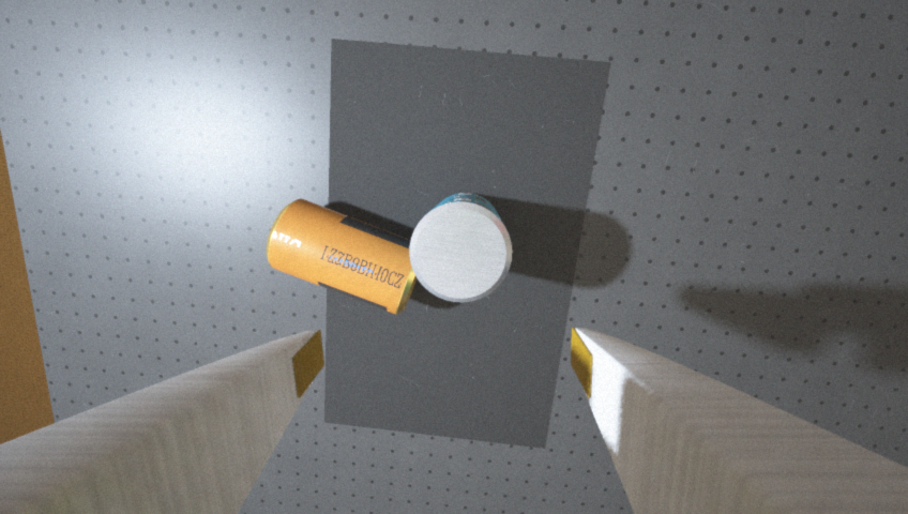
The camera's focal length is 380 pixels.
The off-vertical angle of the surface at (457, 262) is 90 degrees.
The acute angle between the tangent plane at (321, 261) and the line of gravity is 87 degrees.
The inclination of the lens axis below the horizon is 77 degrees.
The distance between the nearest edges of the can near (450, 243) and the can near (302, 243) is 0.5 centimetres.
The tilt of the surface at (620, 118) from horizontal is 0 degrees.
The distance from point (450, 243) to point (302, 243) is 13.5 centimetres.
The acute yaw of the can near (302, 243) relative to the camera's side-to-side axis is 21 degrees.
